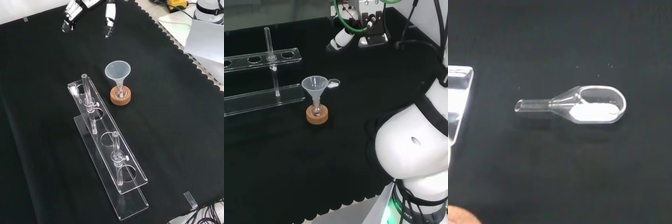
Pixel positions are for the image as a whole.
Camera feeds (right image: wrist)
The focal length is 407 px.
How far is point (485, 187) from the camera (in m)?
0.367
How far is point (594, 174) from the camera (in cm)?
36.7
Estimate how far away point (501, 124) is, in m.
0.401
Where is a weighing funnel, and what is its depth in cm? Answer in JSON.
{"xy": [594, 106], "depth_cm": 39.2}
